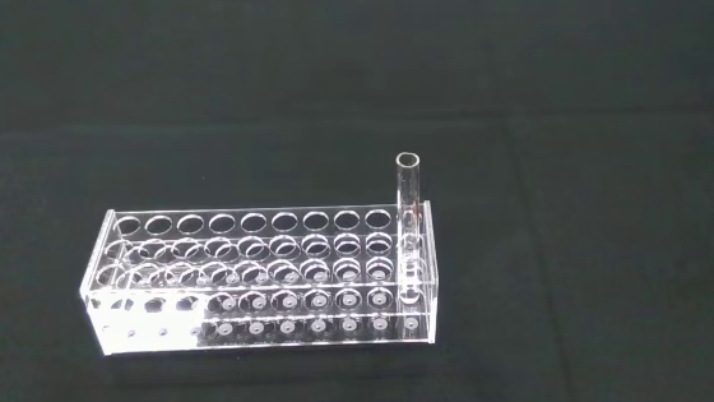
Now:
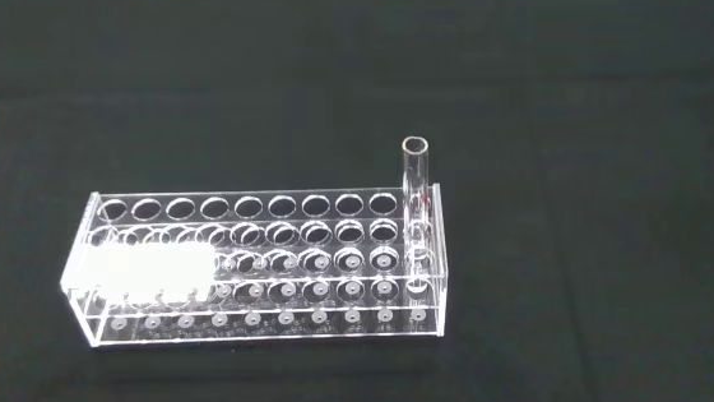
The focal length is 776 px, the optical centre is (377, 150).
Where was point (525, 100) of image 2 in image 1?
[509, 130]
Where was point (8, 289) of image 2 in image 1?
[25, 302]
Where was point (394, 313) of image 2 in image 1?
[388, 321]
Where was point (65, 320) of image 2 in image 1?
[81, 330]
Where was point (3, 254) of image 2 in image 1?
[20, 271]
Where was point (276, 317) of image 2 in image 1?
[278, 326]
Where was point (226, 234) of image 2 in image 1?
[232, 248]
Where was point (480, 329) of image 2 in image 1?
[468, 337]
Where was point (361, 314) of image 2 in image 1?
[357, 323]
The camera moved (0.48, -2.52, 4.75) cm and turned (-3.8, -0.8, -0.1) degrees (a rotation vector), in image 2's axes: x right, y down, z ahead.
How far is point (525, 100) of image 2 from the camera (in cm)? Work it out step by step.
Same point in image 1: (509, 130)
Lens distortion: small
Without the rotation = (509, 130) rotated by (3.8, 0.8, 0.1) degrees = (521, 78)
Parallax in y = 78 − 100 = -22 px
Pixels from centre = 78 − 150 = -72 px
Depth = (focal length × move down − pixels from centre × move ahead) ÷ parallax = (776 × (-2.52) − (-72) × 4.75) ÷ (-22) = (-1955.52 − (-342)) ÷ (-22) = -1613.52 ÷ (-22) = 73.3 cm
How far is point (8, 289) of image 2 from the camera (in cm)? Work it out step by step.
Same point in image 1: (25, 302)
Lens distortion: small
Without the rotation = (25, 302) rotated by (3.8, 0.8, 0.1) degrees = (41, 248)
Parallax in y = 248 − 289 = -41 px
Pixels from centre = 248 − 150 = 98 px
Depth = (focal length × move down − pixels from centre × move ahead) ÷ parallax = (776 × (-2.52) − 98 × 4.75) ÷ (-41) = (-1955.52 − 465.5) ÷ (-41) = -2421.02 ÷ (-41) = 59.0 cm
